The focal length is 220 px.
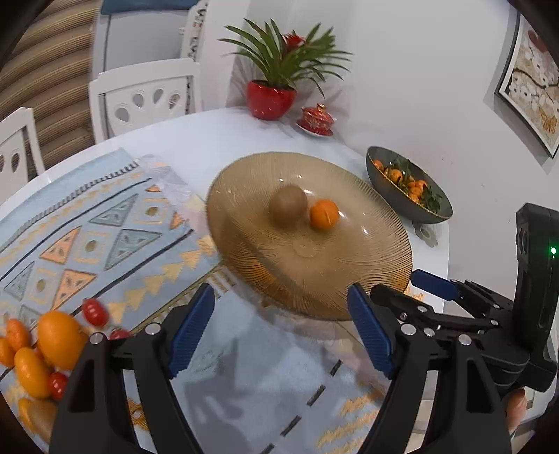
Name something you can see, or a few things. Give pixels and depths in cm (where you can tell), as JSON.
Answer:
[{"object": "patterned mat", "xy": [105, 224], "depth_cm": 22.0}, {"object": "red potted plant", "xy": [271, 100], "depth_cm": 53.8}, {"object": "red lidded cup", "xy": [317, 117], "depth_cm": 54.6}, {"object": "brown kiwi-like fruit", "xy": [288, 206], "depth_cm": 30.0}, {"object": "orange", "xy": [324, 213], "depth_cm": 31.4}, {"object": "ribbed amber glass dish", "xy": [381, 276]}]

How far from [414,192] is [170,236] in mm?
557

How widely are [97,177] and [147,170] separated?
105 mm

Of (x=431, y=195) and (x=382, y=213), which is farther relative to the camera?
(x=431, y=195)

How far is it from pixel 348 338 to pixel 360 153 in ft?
1.930

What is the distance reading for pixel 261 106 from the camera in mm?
561

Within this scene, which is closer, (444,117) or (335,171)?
(335,171)

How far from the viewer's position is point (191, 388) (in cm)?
14.5

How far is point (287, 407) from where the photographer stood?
153 millimetres

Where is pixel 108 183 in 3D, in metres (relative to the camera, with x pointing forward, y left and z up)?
(0.260, 0.277, 0.078)

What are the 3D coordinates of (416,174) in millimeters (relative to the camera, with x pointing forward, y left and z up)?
(530, -403, 169)

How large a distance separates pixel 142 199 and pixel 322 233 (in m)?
0.276

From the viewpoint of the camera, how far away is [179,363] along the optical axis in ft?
0.211

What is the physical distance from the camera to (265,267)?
0.865 feet

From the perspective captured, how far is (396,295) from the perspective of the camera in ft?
0.441

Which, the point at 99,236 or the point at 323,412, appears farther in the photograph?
the point at 99,236

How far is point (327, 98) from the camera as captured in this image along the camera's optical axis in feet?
1.955

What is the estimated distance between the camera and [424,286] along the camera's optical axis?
0.588ft
